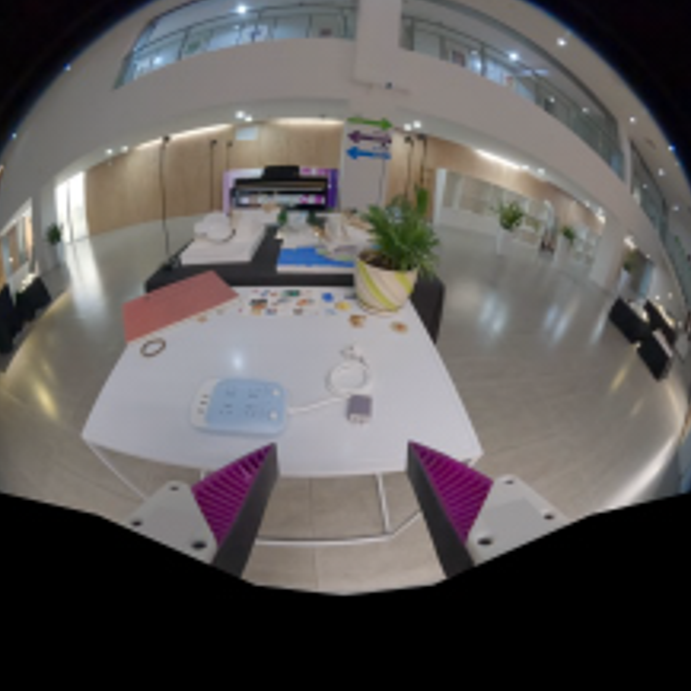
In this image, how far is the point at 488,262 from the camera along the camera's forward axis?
4051mm

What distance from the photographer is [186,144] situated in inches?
155.36

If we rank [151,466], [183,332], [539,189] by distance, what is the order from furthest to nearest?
[539,189]
[151,466]
[183,332]

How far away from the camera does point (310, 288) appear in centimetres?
89.2

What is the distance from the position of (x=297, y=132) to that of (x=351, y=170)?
2.422 metres

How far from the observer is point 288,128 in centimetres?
421.5

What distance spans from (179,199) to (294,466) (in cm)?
660.1

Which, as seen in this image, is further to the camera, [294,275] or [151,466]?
[151,466]

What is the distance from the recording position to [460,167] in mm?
4663

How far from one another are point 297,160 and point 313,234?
4.683 meters

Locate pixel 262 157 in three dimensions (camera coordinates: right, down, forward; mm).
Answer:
(-1690, -3840, 4552)

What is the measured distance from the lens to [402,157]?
4574 millimetres

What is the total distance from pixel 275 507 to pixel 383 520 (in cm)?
47.5

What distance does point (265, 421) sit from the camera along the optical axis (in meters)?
0.443

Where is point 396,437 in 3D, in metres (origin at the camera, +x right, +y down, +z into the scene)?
(0.092, 0.167, 0.480)

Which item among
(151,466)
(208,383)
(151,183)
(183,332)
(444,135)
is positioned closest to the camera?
(208,383)

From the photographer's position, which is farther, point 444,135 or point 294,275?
point 444,135

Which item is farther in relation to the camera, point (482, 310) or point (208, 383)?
point (482, 310)

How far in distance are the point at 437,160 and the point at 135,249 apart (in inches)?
238.79

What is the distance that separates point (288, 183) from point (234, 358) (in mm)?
3689

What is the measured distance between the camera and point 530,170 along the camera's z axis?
4.088 metres

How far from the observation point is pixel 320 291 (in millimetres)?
880

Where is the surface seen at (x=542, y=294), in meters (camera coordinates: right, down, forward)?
(2.973, -0.758, 3.358)
